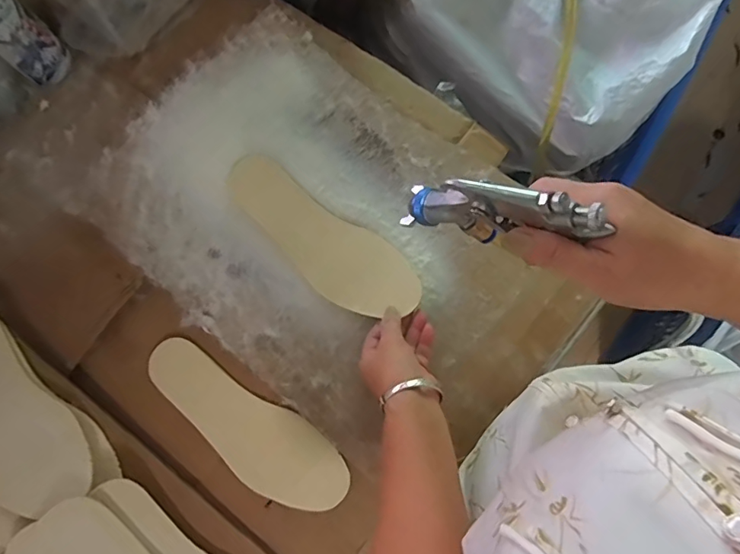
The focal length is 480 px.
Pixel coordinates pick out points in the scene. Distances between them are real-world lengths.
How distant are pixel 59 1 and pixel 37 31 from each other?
0.073m

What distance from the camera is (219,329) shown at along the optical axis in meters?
0.548

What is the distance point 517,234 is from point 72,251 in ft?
1.751

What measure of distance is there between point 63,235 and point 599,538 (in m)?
0.623

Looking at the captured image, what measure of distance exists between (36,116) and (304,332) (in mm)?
465

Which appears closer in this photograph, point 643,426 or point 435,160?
point 643,426

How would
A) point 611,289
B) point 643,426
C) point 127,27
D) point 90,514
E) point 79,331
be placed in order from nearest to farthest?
1. point 643,426
2. point 611,289
3. point 90,514
4. point 79,331
5. point 127,27

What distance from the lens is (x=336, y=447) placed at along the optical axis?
21.19 inches

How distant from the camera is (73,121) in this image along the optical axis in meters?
0.621

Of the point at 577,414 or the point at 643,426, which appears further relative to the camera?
the point at 577,414

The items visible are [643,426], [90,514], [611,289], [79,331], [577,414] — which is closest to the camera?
[643,426]

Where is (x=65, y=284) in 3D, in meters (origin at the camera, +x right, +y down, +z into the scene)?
(-0.364, 0.010, 0.569)

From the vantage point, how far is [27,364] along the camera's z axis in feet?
1.712

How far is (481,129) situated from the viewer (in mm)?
601

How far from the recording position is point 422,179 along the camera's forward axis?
1.919 feet

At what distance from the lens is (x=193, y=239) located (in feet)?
1.849

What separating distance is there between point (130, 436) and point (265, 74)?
458 mm

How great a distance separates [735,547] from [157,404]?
0.530m

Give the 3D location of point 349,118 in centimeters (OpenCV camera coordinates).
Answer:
(-2.6, -19.9, 59.7)

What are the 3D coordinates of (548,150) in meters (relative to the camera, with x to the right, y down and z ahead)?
(0.253, -0.180, 0.675)

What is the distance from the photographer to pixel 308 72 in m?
0.602

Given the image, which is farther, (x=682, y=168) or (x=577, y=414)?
(x=682, y=168)

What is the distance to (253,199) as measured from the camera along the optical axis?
0.566 m
